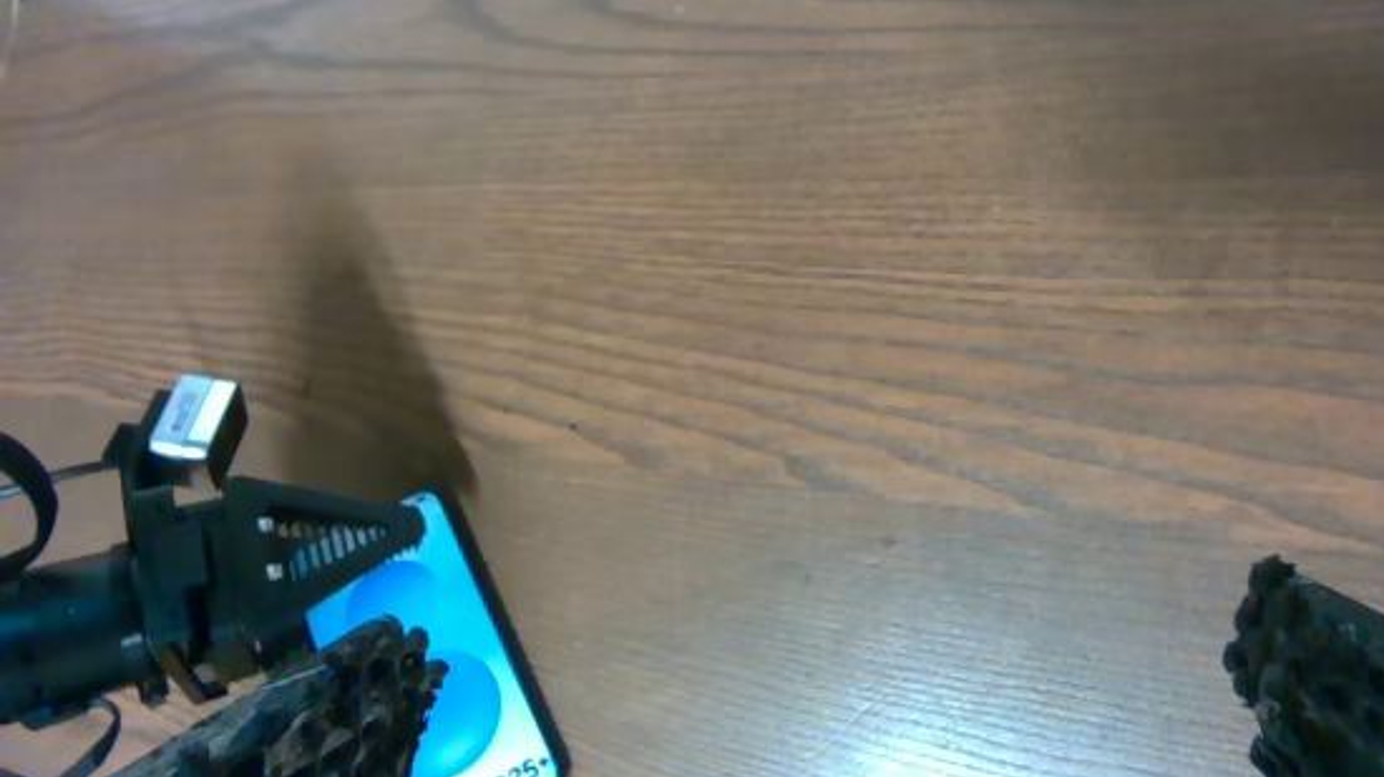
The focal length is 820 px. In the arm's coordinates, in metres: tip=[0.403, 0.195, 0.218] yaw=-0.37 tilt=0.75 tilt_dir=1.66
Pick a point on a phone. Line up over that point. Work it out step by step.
Phone: at (489, 760)
Where the gripper would land: (1038, 593)
Error right in the image ≈ -0.237 m
Error up in the image ≈ -0.076 m
Image right, in the arm's axes = (cos(yaw), sin(yaw)) = (cos(-0.37), sin(-0.37)) = (0.932, -0.362)
Image up, in the arm's axes = (-sin(yaw), cos(yaw)) = (0.362, 0.932)
Move = error right × image right + error up × image up = -0.237 × (0.932, -0.362) + (-0.076) × (0.362, 0.932) = (-0.248, 0.015) m
Goal = tip + move = (0.403, 0.195) + (-0.248, 0.015) = (0.155, 0.210) m
Length of the move = √((-0.248)² + 0.015²) = 0.248 m
Lined up before moving (within 0.02 m)? 0.248 ≥ 0.02, so no
